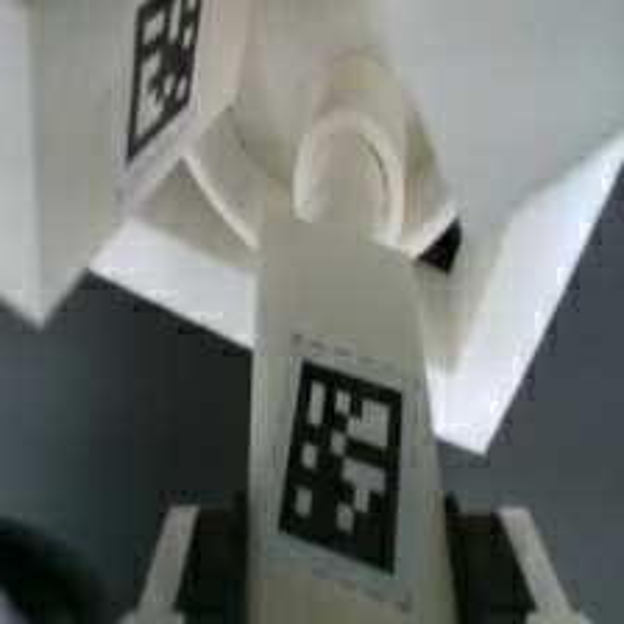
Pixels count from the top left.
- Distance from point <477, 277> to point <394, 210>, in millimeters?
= 28
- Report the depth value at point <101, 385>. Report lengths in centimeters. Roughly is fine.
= 24
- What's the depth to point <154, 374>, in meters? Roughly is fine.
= 0.23
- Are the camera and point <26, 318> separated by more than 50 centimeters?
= Nope
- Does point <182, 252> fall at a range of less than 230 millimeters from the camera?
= Yep
